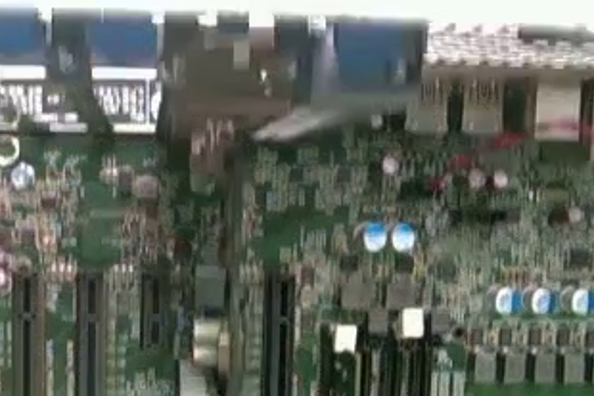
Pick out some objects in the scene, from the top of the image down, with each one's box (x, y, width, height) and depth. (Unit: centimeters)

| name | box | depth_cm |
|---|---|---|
| blue capacitor | [391, 222, 25, 32] | 24.4 |
| blue capacitor | [362, 222, 27, 31] | 24.4 |

